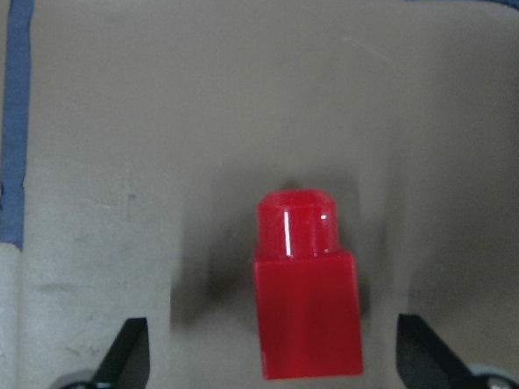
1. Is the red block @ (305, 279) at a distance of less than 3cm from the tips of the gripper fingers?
nope
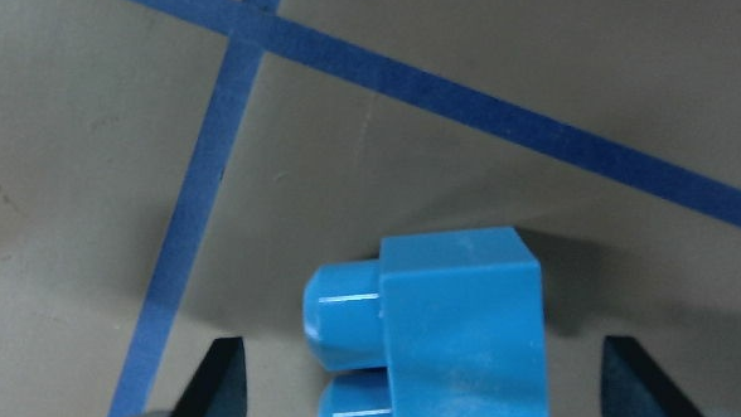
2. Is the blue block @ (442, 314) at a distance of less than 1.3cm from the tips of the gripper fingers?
nope
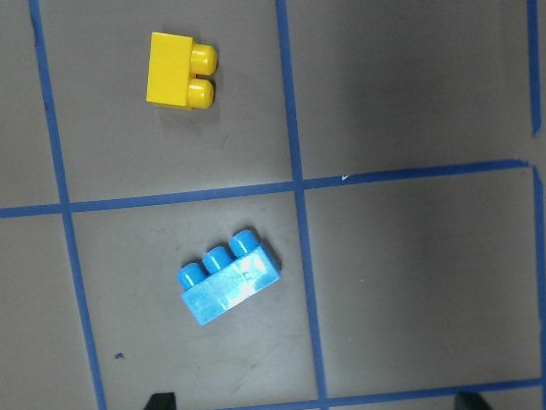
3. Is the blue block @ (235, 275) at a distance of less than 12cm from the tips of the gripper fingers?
nope
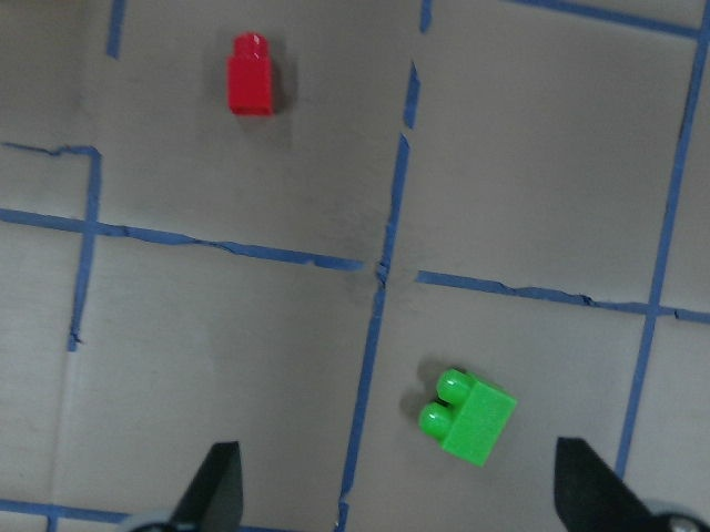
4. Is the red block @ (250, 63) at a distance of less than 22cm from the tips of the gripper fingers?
nope
